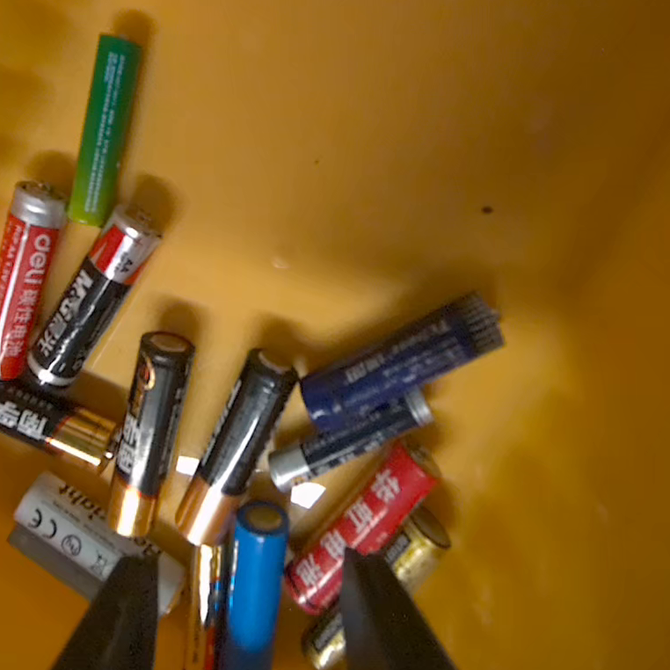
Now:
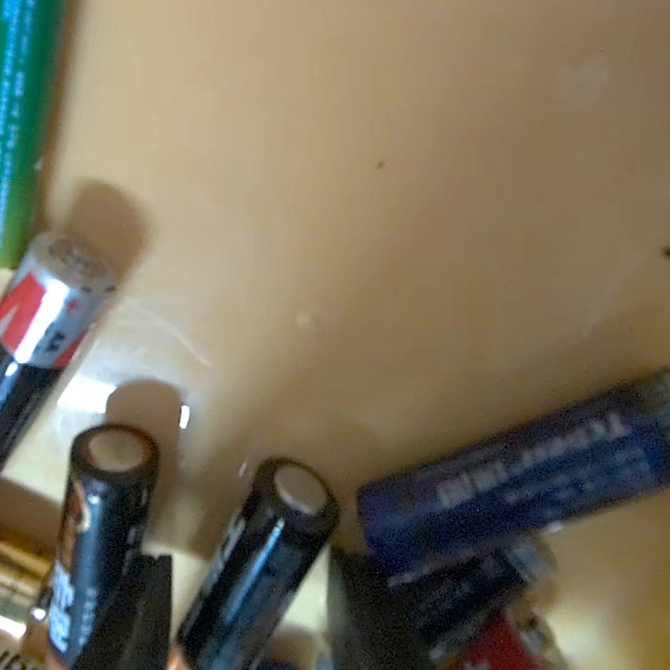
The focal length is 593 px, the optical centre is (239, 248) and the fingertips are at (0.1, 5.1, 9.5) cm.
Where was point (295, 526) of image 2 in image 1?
[270, 383]
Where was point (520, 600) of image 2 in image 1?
[405, 432]
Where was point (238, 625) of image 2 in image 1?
[238, 449]
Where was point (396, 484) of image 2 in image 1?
[323, 371]
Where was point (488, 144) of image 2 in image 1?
[377, 149]
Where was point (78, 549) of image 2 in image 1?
[145, 401]
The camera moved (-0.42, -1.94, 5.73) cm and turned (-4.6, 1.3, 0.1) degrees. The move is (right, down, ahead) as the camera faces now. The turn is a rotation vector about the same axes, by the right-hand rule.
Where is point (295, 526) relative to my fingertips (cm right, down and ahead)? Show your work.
Match in image 1: (270, 383)
Lens distortion: small
Corrected for the turn = (270, 383) rotated by (4.6, -1.3, -0.1) degrees = (256, 334)
Disparity in y = 334 − 526 = -192 px
Pixels from centre = 334 − 248 = 86 px
Depth = (focal length × move down − pixels from centre × move ahead) ÷ disparity = (593 × (-1.94) − 86 × 5.73) ÷ (-192) = (-1150.42 − 492.78) ÷ (-192) = -1643.2 ÷ (-192) = 8.6 cm
Right of the camera ≈ 0.8 cm
Down from the camera ≈ 3.7 cm
From the fingertips = (right, down, depth) − fingertips = (0.8, 3.7, 8.6) − (0.1, 5.1, 9.5) = (0.7, -1.4, -0.9) cm
Between the fingers? maybe
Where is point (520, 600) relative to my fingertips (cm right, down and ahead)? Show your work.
Match in image 1: (405, 432)
Lens distortion: small
Corrected for the turn = (405, 432) rotated by (4.6, -1.3, -0.1) degrees = (388, 380)
Disparity in y = 380 − 600 = -220 px
Pixels from centre = 380 − 248 = 132 px
Depth = (focal length × move down − pixels from centre × move ahead) ÷ disparity = (593 × (-1.94) − 132 × 5.73) ÷ (-220) = (-1150.42 − 756.36) ÷ (-220) = -1906.78 ÷ (-220) = 8.7 cm
Right of the camera ≈ 4.1 cm
Down from the camera ≈ 4.8 cm
From the fingertips = (right, down, depth) − fingertips = (4.1, 4.8, 8.7) − (0.1, 5.1, 9.5) = (4.0, -0.3, -0.8) cm
Between the fingers? maybe
